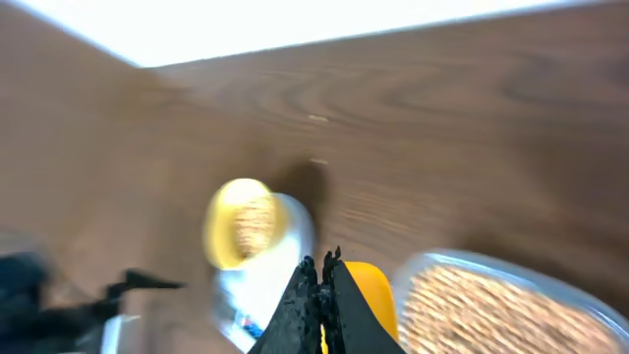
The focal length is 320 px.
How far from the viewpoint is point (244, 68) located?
26.08 inches

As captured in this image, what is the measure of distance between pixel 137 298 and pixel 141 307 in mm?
27

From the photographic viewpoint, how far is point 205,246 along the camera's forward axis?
0.58 metres

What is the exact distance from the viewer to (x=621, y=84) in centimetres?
28.2

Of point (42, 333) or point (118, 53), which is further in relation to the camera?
point (118, 53)

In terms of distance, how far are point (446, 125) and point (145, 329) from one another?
665mm

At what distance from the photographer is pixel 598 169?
275 mm

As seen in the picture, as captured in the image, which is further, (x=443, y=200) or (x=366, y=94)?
(x=366, y=94)

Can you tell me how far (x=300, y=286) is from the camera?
3.21 inches

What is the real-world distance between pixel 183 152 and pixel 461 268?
635mm

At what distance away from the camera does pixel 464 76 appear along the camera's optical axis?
372 mm

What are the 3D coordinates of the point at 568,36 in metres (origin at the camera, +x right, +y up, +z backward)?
(0.258, 0.139, -0.317)

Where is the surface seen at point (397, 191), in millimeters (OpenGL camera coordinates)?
(104, -19, -385)

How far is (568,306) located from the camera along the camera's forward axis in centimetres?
21.9

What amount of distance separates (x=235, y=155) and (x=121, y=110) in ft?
2.10

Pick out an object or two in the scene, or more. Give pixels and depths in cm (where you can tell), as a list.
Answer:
- tub (501, 305): 25.1 cm
- scoop (369, 296)
- bowl (247, 225): 45.1 cm

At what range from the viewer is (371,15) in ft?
1.42

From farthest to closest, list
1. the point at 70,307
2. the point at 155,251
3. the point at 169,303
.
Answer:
the point at 155,251 > the point at 169,303 > the point at 70,307
